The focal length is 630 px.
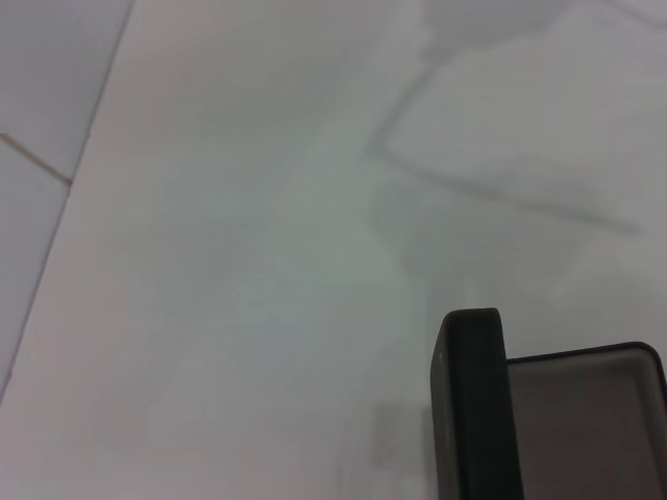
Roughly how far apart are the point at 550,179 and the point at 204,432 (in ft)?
0.69

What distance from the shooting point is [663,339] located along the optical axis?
25.6 cm

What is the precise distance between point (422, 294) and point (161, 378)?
0.15 meters

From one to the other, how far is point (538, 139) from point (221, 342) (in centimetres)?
19.4

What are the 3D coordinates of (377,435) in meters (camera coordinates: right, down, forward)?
(0.023, 0.082, 0.286)

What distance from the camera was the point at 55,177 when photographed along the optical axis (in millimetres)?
435

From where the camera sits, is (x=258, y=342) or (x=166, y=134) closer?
(x=258, y=342)

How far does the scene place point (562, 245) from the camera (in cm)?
28.8

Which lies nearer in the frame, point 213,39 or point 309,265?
point 309,265

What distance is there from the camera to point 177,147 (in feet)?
1.39

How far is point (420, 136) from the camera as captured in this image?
346 millimetres

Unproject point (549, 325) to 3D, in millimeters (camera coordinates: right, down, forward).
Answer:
(96, 31, 275)

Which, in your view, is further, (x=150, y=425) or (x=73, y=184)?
(x=73, y=184)

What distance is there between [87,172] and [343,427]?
0.27 meters

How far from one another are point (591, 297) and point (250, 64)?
0.27 metres

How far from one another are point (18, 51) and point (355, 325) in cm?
28.2

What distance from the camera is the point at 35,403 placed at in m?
0.38

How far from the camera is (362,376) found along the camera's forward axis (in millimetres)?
301

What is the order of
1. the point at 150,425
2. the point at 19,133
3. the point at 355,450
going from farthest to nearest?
the point at 19,133, the point at 150,425, the point at 355,450

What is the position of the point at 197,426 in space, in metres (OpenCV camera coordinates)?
(-0.066, 0.089, 0.327)

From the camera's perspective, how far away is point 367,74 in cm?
38.2

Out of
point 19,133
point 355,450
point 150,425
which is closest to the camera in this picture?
point 355,450

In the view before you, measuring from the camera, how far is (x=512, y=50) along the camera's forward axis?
13.63 inches
